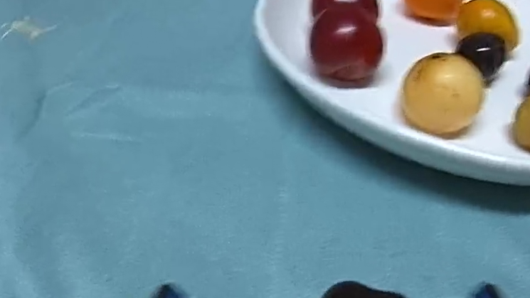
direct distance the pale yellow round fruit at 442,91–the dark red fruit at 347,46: 5.2 centimeters
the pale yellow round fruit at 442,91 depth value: 18.1 centimeters
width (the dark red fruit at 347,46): 3.7 centimeters
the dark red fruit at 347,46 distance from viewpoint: 20.4 centimeters
